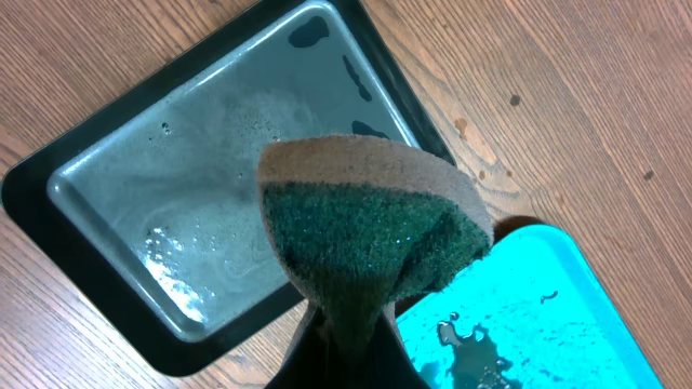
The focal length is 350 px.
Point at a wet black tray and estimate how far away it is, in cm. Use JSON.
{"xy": [131, 199], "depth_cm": 26.7}
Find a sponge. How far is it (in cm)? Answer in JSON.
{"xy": [375, 216], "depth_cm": 7.2}
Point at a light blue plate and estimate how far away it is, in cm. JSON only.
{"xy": [524, 306], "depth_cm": 33.1}
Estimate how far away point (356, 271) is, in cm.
7.3
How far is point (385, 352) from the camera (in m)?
0.066
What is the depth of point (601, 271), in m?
0.342
